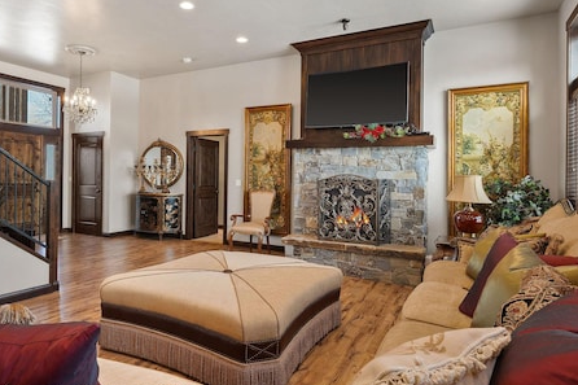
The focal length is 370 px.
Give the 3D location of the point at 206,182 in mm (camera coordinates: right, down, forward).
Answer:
(-1688, -216, 7389)

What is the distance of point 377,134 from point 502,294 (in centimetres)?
341

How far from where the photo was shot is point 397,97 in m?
4.89

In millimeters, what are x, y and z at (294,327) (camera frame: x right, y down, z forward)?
(26, 825, 2310)

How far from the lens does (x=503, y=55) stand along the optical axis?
4.70 meters

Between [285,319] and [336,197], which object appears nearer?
[285,319]

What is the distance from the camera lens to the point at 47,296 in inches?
139

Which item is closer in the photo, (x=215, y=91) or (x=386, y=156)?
(x=386, y=156)

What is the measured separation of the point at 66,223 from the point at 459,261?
7.33 m

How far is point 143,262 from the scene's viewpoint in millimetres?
5012

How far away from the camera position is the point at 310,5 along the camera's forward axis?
4.25m

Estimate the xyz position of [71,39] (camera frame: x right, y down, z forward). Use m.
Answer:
(-3.21, -2.26, 5.17)

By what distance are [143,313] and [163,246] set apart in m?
4.12

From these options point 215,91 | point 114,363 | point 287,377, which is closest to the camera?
point 114,363

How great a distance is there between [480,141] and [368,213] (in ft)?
5.27

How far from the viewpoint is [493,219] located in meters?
4.43

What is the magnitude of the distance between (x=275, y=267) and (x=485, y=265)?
4.48 feet

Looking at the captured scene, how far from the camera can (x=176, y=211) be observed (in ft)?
23.1

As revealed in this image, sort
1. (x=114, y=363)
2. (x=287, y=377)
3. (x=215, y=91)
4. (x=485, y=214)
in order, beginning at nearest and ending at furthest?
(x=114, y=363) → (x=287, y=377) → (x=485, y=214) → (x=215, y=91)

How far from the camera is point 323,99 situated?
528 cm

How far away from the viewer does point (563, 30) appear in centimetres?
424

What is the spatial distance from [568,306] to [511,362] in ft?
1.41

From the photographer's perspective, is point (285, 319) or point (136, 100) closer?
point (285, 319)
